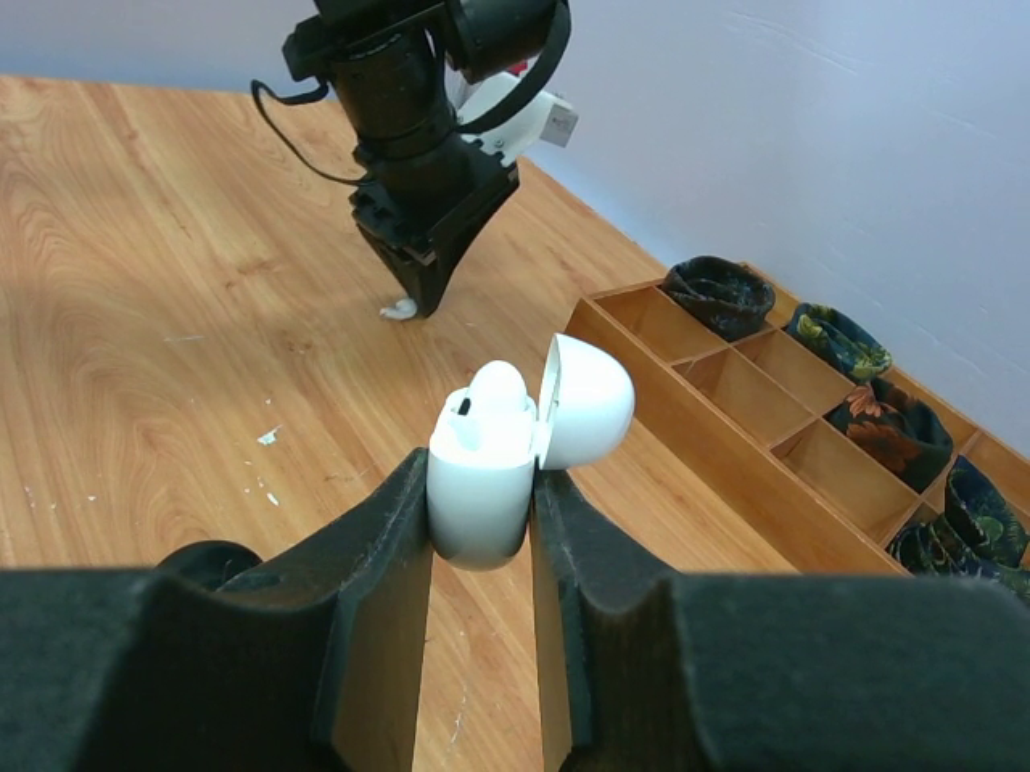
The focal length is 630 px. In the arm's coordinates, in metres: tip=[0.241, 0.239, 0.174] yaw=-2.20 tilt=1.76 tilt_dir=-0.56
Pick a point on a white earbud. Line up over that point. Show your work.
White earbud: at (488, 443)
Going straight down, the gripper lands at: (483, 464)
Offset right in the picture ≈ -0.006 m
Offset up in the picture ≈ -0.018 m, after correcting for the viewing angle (in raw pixels, the point is above the landing spot)
Picture right, in the arm's axes = (cos(yaw), sin(yaw)) = (cos(-2.20), sin(-2.20)) = (-0.589, -0.808)
Picture up, in the arm's axes = (-sin(yaw), cos(yaw)) = (0.808, -0.589)
Move = offset right × picture right + offset up × picture up = -0.006 × (-0.589, -0.808) + (-0.018) × (0.808, -0.589) = (-0.011, 0.015) m
New position = tip + move = (0.241, 0.239) + (-0.011, 0.015) = (0.230, 0.254) m
Distance to move = √((-0.011)² + 0.015²) = 0.019 m
Already lined up (within 0.02 m)? 0.019 < 0.02, so yes
